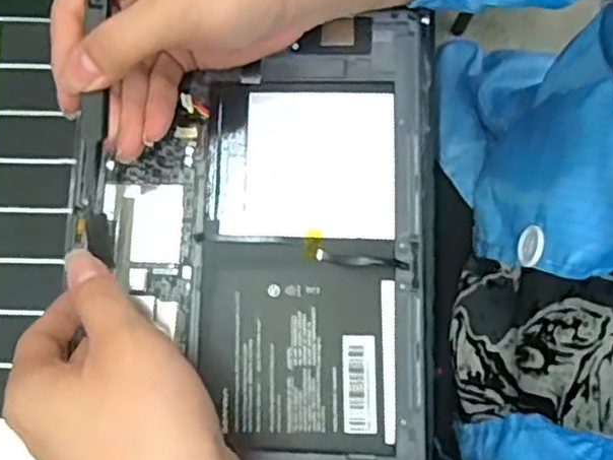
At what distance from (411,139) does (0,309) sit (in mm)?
226

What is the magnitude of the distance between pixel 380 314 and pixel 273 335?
0.165 feet

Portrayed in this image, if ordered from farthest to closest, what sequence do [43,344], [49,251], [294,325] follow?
1. [49,251]
2. [294,325]
3. [43,344]

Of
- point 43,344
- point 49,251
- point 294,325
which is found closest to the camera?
point 43,344

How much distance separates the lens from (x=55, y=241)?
0.35m

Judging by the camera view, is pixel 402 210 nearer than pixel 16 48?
Yes

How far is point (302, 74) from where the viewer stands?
346 millimetres

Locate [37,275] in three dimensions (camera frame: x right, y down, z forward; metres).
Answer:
(-0.141, 0.024, 0.350)

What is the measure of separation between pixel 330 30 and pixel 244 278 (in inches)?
5.15

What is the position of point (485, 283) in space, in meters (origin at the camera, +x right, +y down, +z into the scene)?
(0.112, 0.034, 0.438)

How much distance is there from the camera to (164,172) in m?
0.33

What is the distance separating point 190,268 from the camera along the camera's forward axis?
1.069ft

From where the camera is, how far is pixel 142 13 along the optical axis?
272mm

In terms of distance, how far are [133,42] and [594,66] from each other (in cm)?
25.2

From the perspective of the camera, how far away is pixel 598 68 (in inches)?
14.89

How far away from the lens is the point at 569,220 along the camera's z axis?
1.034ft

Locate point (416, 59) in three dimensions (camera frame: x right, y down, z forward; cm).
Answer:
(5.4, -8.5, 34.6)

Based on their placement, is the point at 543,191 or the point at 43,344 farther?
the point at 543,191

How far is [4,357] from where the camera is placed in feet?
1.12

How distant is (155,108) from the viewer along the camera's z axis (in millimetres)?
301

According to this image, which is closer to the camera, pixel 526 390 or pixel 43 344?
pixel 43 344

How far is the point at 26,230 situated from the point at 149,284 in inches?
3.25

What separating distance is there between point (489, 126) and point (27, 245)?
0.34 meters
